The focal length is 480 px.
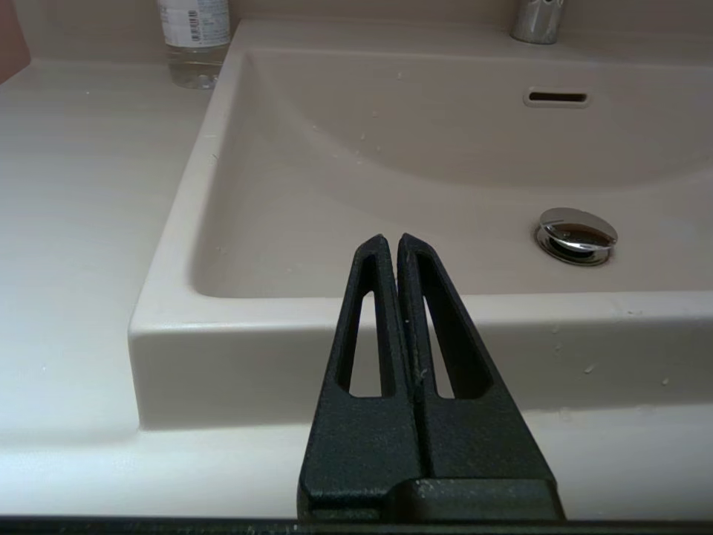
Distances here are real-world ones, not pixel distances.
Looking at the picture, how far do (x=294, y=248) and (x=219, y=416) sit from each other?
143mm

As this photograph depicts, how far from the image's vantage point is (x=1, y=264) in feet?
0.881

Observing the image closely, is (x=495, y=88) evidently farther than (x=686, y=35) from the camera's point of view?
No

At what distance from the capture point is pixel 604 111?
48.2 centimetres

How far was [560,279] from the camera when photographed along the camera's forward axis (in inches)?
15.32

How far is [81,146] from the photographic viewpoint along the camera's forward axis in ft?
1.226

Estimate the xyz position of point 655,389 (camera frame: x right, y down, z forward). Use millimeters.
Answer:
(126, 51, 203)

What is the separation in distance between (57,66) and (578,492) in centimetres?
58.2

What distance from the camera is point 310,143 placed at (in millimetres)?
451

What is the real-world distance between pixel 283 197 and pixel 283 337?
20.0cm

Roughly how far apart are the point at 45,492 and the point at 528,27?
1.800ft

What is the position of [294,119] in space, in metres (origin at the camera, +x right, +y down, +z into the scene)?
(-0.058, -0.137, 0.446)

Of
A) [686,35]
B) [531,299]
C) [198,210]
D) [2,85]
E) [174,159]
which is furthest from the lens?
[686,35]

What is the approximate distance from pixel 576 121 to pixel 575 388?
1.215ft

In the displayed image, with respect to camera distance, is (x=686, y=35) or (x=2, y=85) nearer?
(x=2, y=85)

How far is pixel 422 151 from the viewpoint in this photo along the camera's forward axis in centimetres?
47.8

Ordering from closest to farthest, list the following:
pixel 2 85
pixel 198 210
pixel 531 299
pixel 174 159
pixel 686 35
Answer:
pixel 531 299 → pixel 198 210 → pixel 174 159 → pixel 2 85 → pixel 686 35

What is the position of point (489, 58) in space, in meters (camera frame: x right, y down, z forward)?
(0.124, -0.195, 0.454)

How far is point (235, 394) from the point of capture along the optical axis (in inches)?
7.13

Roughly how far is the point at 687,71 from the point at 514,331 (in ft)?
1.488

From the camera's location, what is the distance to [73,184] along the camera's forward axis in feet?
1.096

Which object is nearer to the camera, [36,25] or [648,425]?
[648,425]

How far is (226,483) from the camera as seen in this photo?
0.177 meters
